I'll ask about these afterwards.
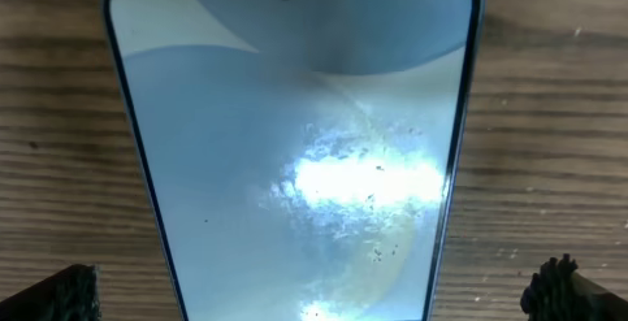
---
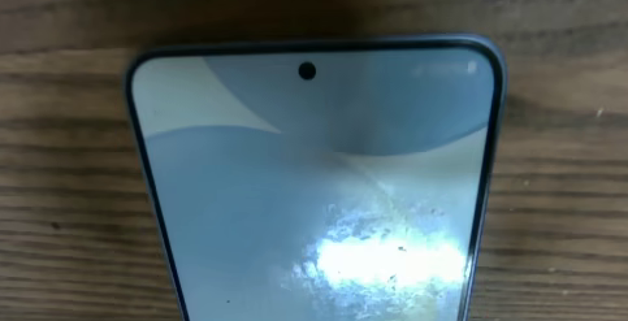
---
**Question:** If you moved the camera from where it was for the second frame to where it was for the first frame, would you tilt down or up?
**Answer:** Down.

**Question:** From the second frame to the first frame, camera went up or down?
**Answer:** Down.

